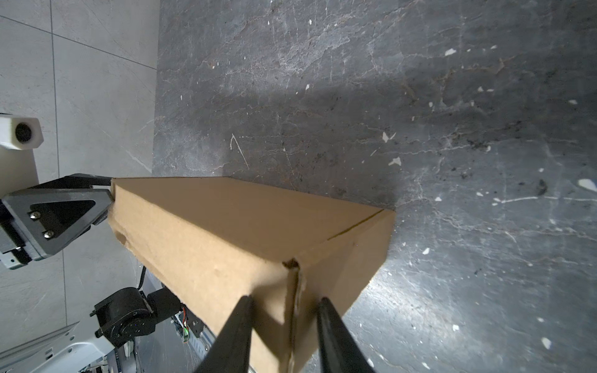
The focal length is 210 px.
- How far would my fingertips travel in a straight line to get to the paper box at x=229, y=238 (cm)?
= 3.9
